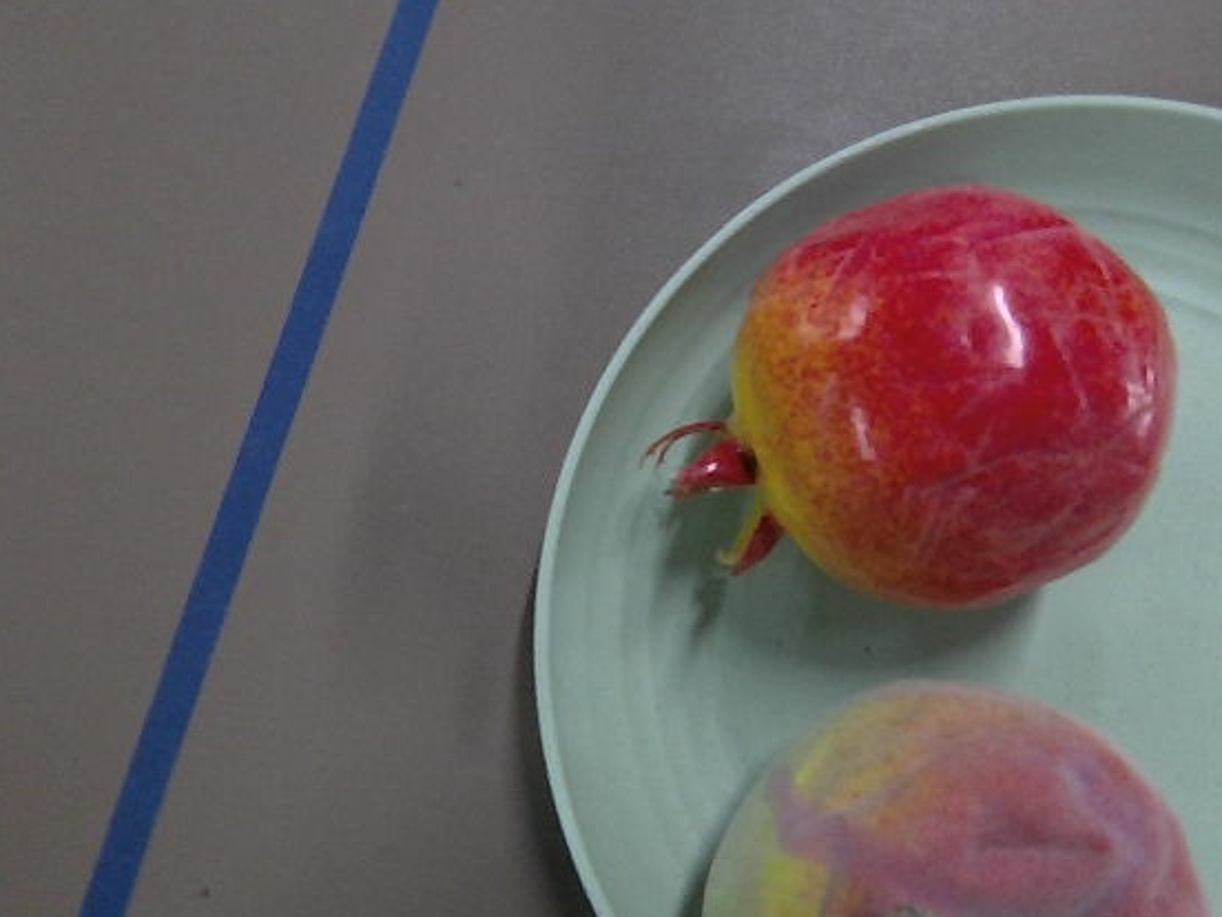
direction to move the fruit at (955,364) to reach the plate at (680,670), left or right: left
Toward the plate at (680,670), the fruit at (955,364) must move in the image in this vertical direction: down.
